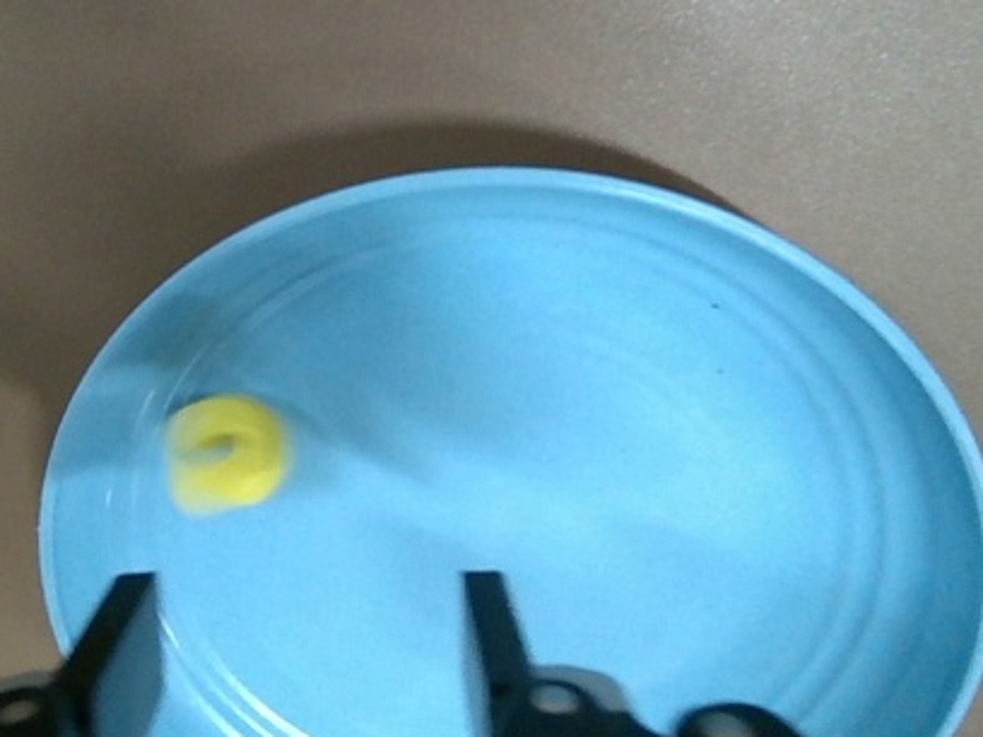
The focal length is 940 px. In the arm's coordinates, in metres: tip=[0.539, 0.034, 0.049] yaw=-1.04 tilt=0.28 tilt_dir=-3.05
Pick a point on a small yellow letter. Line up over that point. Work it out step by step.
Small yellow letter: at (230, 456)
Spot straight below the gripper: (346, 467)
Error right in the image ≈ -0.025 m
Error up in the image ≈ 0.004 m
Image right, in the arm's axes = (cos(yaw), sin(yaw)) = (cos(-1.04), sin(-1.04)) = (0.506, -0.862)
Image up, in the arm's axes = (-sin(yaw), cos(yaw)) = (0.862, 0.506)
Move = error right · image right + error up · image up = -0.025 · (0.506, -0.862) + 0.004 · (0.862, 0.506) = (-0.009, 0.024) m
Goal = tip + move = (0.539, 0.034) + (-0.009, 0.024) = (0.530, 0.058) m
Length of the move = √((-0.009)² + 0.024²) = 0.026 m
Lined up already (within 0.02 m)? 0.026 ≥ 0.02, so no
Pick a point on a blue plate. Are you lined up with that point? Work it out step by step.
Blue plate: at (680, 487)
Spot straight below the gripper: (346, 467)
Error right in the image ≈ 0.073 m
Error up in the image ≈ -0.001 m
Image right, in the arm's axes = (cos(yaw), sin(yaw)) = (cos(-1.04), sin(-1.04)) = (0.506, -0.862)
Image up, in the arm's axes = (-sin(yaw), cos(yaw)) = (0.862, 0.506)
Move = error right · image right + error up · image up = 0.073 · (0.506, -0.862) + (-0.001) · (0.862, 0.506) = (0.036, -0.063) m
Goal = tip + move = (0.539, 0.034) + (0.036, -0.063) = (0.575, -0.029) m
Length of the move = √(0.036² + (-0.063)²) = 0.073 m
Lined up (within 0.02 m)? 0.073 ≥ 0.02, so no
